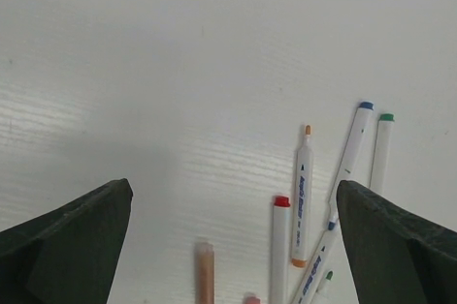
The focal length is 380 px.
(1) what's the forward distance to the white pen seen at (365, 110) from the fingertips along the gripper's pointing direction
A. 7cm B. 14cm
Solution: B
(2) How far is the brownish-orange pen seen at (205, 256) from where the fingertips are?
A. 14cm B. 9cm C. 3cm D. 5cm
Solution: A
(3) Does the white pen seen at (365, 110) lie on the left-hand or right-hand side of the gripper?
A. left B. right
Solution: B
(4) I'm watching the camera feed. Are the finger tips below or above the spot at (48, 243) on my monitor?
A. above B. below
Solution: A
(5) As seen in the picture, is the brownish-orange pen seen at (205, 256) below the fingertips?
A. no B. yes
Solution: B
